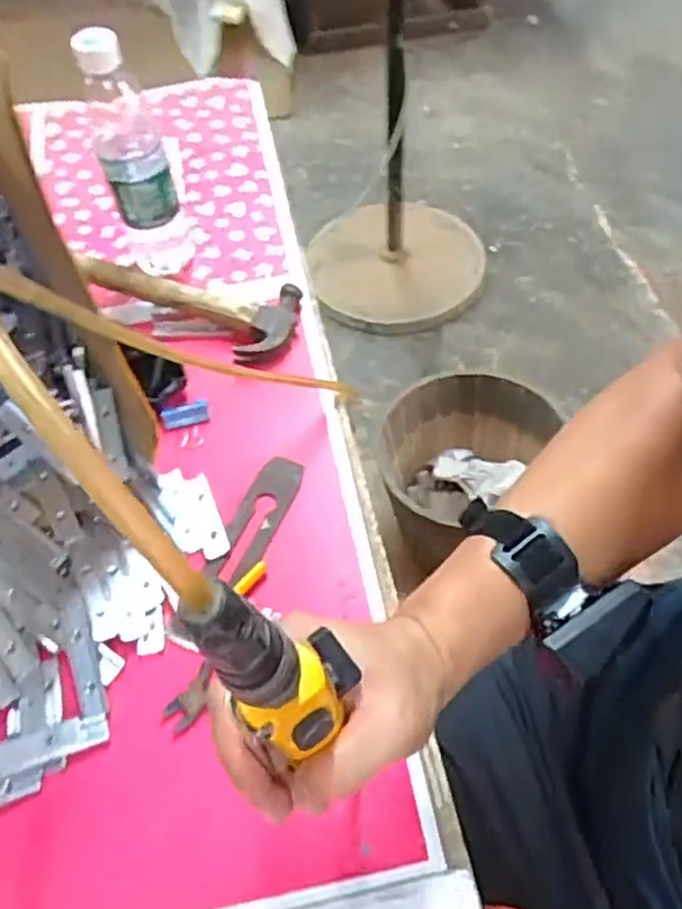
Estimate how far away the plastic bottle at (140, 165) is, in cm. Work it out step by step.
Opposite edges: (89, 27), (177, 274)
True size ≈ 24.5 cm
Size in the image = sqrt((177 - 89)^2 + (274 - 27)^2) = 262 px
Focal length ≈ 710 px
Depth = focal length * true size / size in the image = 710 * 24.5 / 262 = 66.4 cm
